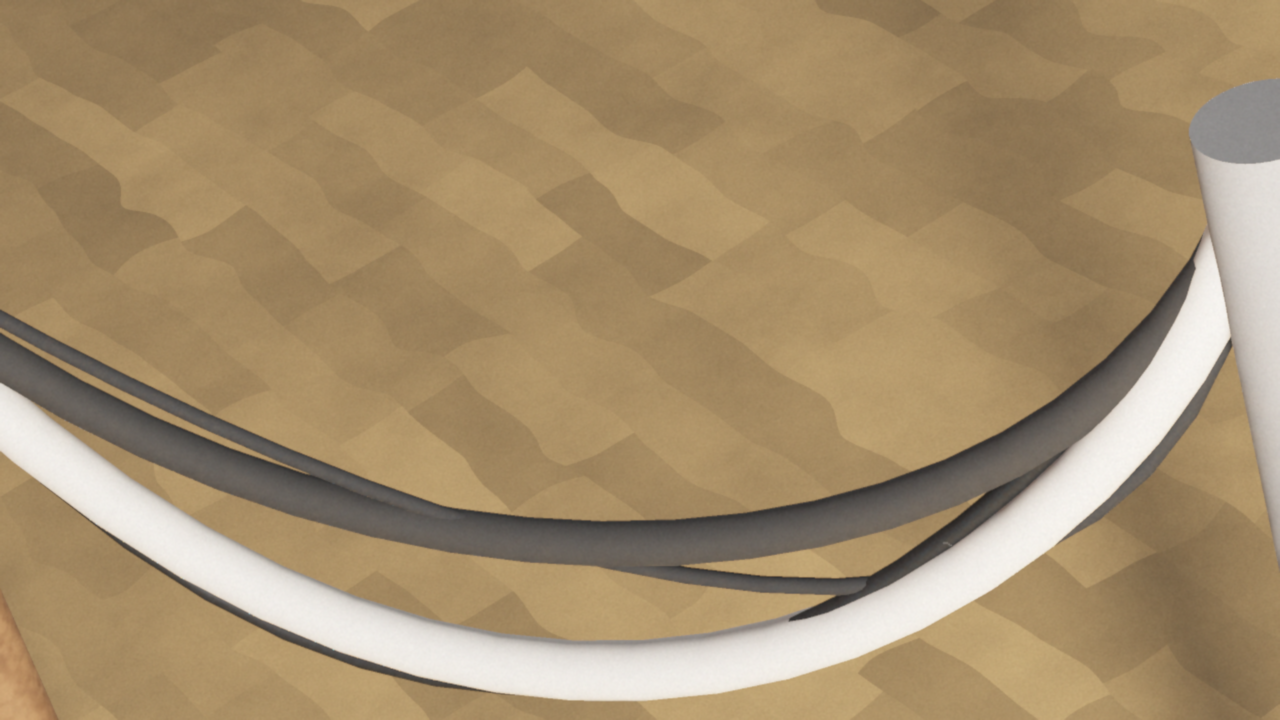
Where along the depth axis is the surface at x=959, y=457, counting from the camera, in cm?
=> 74.3
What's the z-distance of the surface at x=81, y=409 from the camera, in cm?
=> 81.8
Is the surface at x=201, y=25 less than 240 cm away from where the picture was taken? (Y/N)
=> Y
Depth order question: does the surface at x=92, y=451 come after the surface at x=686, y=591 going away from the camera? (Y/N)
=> N
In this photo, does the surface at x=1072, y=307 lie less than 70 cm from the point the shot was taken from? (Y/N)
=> N
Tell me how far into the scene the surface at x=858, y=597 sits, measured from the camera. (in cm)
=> 77.4
